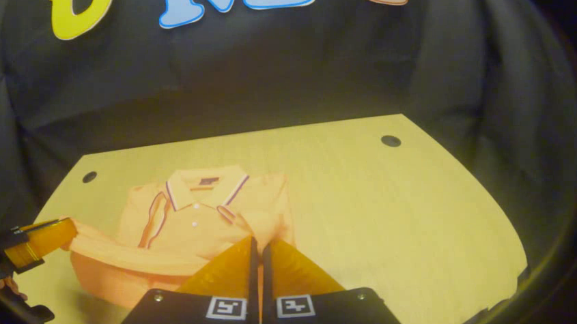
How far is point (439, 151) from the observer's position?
458 mm

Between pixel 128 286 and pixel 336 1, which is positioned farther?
pixel 336 1

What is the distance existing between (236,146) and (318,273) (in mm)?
459

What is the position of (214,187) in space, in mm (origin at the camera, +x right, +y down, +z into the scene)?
(-141, 57, 403)

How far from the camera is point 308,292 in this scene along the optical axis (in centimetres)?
8.3

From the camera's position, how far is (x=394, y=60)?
0.49 meters

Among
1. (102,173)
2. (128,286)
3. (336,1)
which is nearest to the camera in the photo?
(128,286)

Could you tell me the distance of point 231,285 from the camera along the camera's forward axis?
3.34 inches

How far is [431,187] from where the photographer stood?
0.37 m

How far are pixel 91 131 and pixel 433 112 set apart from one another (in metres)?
1.07

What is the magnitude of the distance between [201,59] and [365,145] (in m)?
0.45

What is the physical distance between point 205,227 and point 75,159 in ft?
1.94

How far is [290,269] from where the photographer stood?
10.5 cm

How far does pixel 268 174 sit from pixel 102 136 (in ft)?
1.75

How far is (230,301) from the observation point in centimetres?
6.6

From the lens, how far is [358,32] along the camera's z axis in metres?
0.42

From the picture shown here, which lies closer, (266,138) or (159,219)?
(159,219)

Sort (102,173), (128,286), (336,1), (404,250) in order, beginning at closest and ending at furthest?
(128,286) → (404,250) → (336,1) → (102,173)

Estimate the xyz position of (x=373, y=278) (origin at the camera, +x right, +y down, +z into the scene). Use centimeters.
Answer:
(12.4, 18.3, 24.7)

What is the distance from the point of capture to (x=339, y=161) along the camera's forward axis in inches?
18.09

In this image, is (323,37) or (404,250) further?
(323,37)

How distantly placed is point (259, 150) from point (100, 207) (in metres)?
0.40

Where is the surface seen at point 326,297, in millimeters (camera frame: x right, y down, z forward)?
(18, 62, 72)
